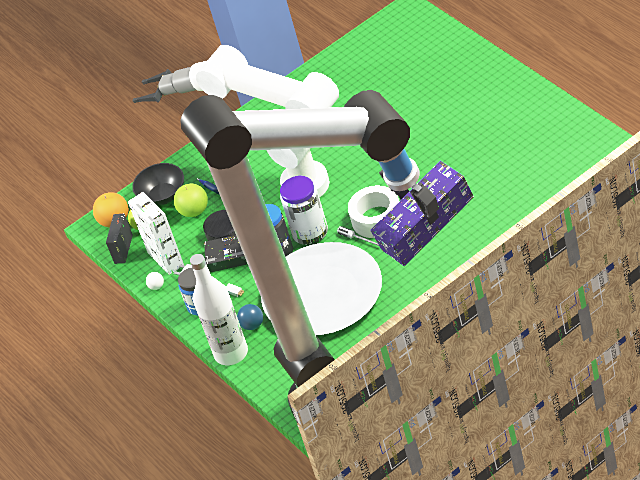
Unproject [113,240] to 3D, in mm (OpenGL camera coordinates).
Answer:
(-465, -1, -4916)

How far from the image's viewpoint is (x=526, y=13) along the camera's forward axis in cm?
666.5

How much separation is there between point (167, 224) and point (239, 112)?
880 millimetres

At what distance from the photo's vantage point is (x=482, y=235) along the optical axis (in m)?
4.797

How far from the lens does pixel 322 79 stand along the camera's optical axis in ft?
15.516

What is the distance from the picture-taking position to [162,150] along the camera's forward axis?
6.583 meters

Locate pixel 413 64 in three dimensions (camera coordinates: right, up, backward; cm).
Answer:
(22.4, 42.0, -521.9)

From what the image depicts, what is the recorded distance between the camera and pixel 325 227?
192.07 inches

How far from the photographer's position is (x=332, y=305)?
4742mm

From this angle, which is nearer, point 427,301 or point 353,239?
point 427,301

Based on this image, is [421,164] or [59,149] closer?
[421,164]

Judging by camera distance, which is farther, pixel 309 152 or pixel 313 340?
pixel 309 152

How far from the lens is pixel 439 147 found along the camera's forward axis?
5.010 metres

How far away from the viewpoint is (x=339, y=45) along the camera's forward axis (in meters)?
5.320

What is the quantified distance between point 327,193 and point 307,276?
255 mm

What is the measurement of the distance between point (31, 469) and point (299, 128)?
2.122 meters

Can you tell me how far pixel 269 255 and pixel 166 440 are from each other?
1.733 m
